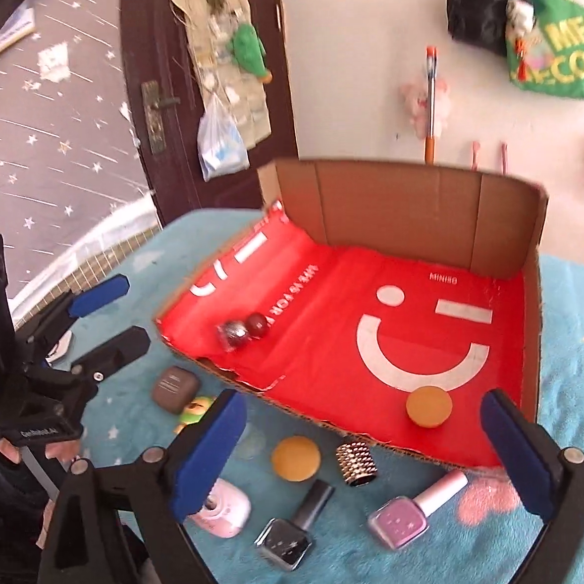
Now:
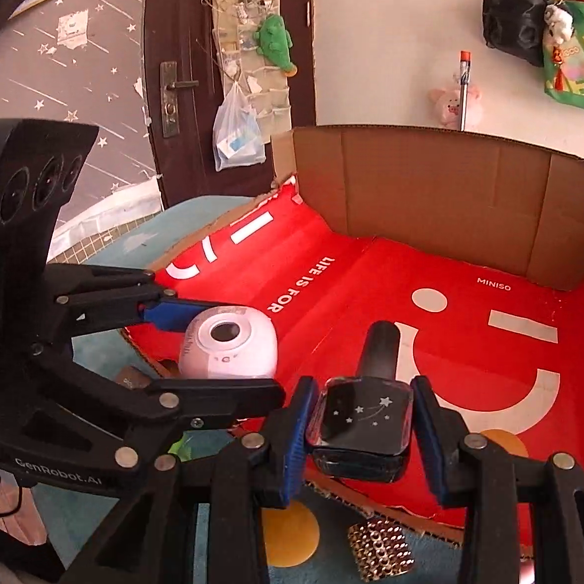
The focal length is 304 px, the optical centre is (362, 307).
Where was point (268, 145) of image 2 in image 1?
[250, 153]
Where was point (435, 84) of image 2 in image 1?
[404, 79]
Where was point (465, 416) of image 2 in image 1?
[410, 379]
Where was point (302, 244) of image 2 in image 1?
[291, 257]
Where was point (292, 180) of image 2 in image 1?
[279, 205]
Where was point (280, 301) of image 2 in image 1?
[279, 305]
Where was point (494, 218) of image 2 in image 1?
[440, 227]
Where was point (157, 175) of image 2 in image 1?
[151, 191]
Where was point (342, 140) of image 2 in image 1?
[316, 172]
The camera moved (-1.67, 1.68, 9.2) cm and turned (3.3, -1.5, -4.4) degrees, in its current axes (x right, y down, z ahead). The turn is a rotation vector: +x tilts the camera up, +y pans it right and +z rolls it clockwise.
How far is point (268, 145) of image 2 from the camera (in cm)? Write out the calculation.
In image 1: (250, 153)
Lens distortion: too large to triangulate
Estimated depth ≈ 103.6 cm
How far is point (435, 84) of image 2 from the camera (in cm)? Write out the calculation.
In image 1: (404, 79)
Lens distortion: too large to triangulate
Estimated depth ≈ 89.6 cm
